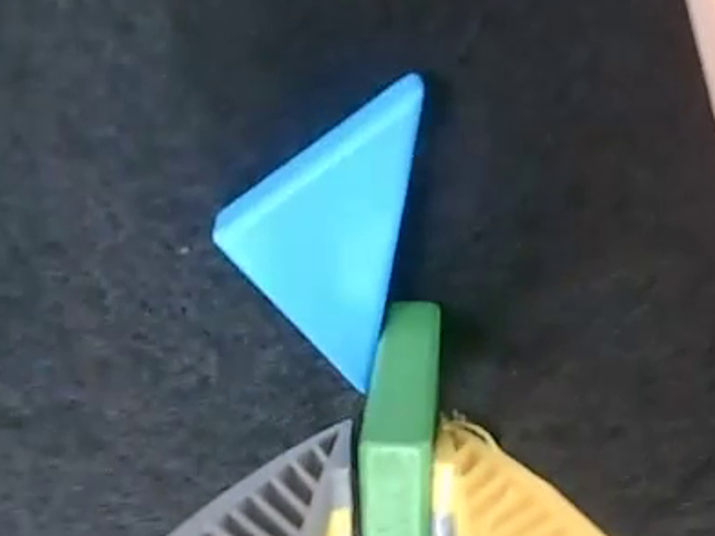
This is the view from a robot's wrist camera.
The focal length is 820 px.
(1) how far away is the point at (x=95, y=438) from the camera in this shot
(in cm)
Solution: approx. 14.4 centimeters
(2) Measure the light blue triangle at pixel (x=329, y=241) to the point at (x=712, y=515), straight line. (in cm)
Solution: approx. 9.1 centimeters
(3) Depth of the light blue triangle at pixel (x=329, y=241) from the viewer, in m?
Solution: approx. 0.124 meters
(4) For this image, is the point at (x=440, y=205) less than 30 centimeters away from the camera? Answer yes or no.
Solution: yes
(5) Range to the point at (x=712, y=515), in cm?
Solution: approx. 15.0 centimeters
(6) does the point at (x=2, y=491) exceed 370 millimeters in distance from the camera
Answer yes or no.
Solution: no
